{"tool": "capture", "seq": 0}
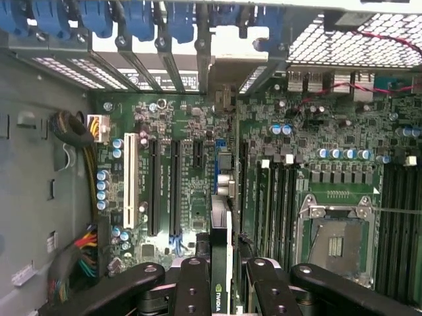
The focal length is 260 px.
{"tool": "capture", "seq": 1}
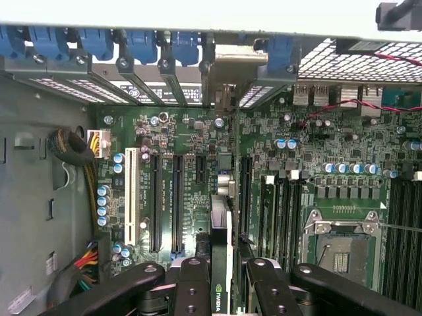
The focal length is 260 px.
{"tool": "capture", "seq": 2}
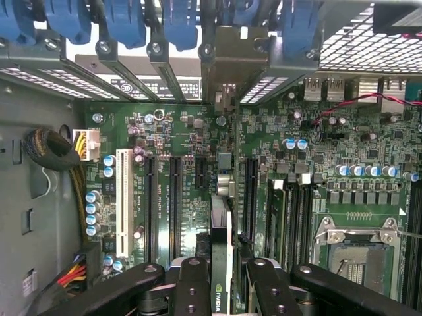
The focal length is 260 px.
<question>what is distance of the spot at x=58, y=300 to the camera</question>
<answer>around 0.166 meters</answer>
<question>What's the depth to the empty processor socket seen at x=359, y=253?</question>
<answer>around 0.221 meters</answer>
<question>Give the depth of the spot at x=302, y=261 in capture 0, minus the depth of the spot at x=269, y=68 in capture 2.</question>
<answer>0.147 meters</answer>
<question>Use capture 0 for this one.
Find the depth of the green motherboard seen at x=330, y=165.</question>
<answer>around 0.248 meters</answer>
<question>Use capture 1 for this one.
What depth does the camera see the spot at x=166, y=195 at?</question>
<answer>around 0.238 meters</answer>
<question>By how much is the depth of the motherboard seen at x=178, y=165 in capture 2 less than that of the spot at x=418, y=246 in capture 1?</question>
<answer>0.034 meters</answer>
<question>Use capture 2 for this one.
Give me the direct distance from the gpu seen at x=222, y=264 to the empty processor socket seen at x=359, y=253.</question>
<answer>around 0.155 meters</answer>
